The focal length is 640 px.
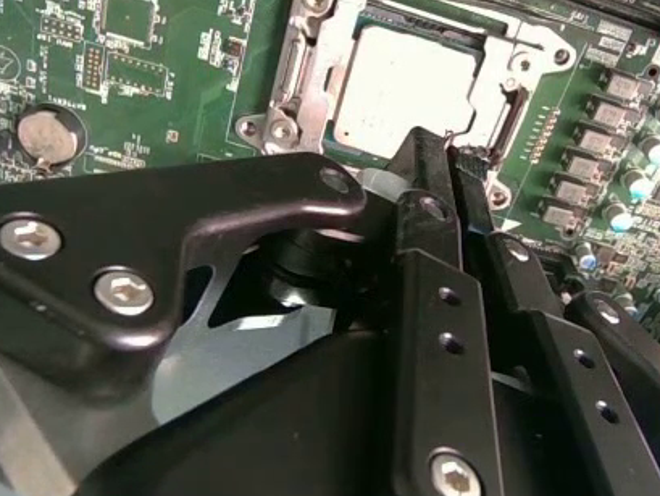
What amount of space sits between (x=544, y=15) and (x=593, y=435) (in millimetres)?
156

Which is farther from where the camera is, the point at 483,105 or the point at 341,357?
the point at 483,105

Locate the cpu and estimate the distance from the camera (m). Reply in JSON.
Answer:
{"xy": [401, 91], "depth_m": 0.205}

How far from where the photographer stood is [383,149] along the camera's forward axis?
219 millimetres

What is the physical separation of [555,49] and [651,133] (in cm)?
4.8

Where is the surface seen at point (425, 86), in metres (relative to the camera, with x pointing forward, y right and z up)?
(0.203, 0.031, 0.053)

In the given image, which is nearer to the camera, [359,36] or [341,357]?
[341,357]

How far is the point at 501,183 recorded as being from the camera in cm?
22.9

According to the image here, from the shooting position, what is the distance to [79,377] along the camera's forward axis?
0.07 meters

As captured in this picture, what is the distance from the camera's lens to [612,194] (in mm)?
227

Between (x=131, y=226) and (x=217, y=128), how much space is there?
15.0cm

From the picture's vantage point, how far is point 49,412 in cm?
6.9

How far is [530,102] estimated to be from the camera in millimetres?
211

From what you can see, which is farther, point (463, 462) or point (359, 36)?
point (359, 36)

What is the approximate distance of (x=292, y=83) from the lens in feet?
0.69

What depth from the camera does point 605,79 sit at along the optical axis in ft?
0.66

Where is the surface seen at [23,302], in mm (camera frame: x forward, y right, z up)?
(68, -31, -5)

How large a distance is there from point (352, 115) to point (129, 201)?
13.4 cm
